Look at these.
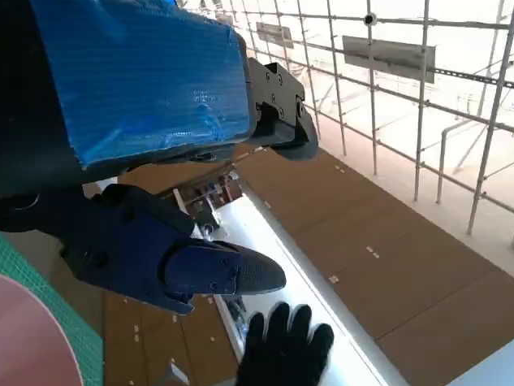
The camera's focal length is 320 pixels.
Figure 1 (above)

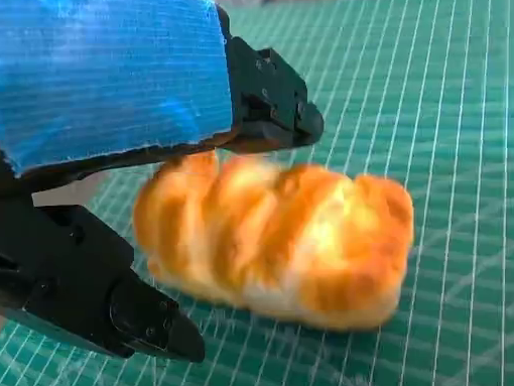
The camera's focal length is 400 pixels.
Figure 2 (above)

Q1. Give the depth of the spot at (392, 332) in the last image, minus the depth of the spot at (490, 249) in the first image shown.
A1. -2.35 m

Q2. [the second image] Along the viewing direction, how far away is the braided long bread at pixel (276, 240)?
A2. 0.13 m

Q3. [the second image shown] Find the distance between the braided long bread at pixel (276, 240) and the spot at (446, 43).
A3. 0.19 m

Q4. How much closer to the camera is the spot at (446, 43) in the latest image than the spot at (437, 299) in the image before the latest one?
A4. 1.60 m

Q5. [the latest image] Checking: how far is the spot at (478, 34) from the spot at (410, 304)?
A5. 0.18 m

